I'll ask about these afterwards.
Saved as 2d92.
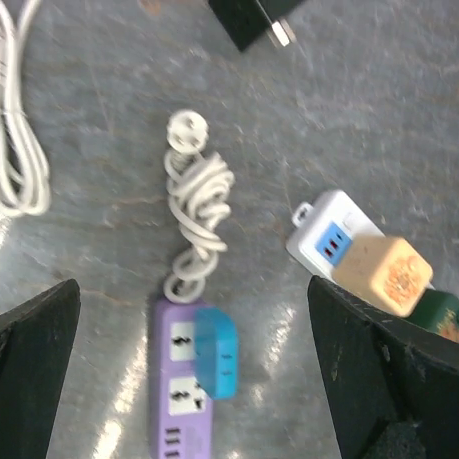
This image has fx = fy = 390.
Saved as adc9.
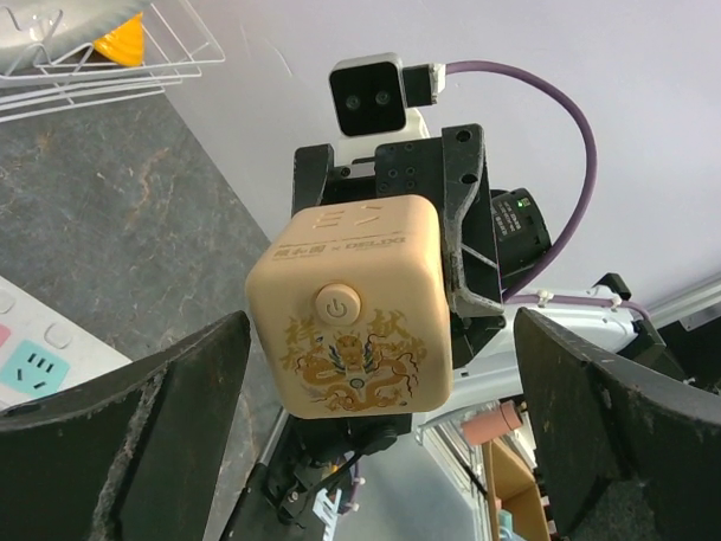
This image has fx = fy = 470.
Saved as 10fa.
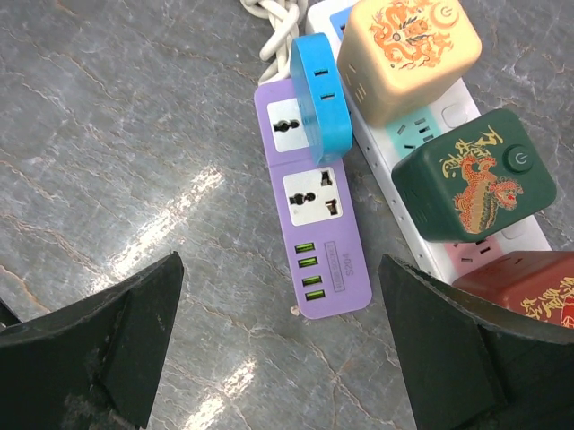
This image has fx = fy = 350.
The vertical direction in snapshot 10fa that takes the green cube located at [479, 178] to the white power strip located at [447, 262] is down.
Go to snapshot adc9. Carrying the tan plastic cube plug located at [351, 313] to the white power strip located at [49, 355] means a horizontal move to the left in the frame.
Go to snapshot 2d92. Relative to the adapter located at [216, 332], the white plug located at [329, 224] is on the right in the image.
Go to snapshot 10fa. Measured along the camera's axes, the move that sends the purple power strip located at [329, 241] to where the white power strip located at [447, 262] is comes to 76 millimeters to the right, 13 millimeters down and 1 millimeter back.
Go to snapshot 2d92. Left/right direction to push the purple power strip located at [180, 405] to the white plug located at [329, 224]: right.
